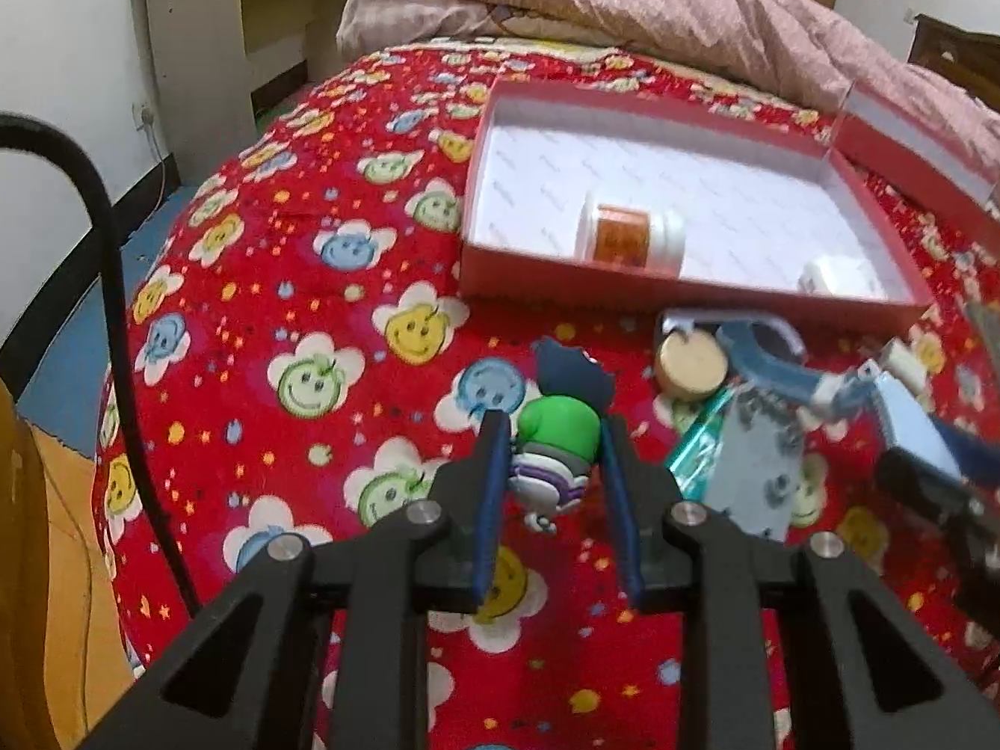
| the orange label seen at 624,230 distance to camera | 18.7 cm |
| the orange label seen at 624,230 width, estimated | 2.3 cm |
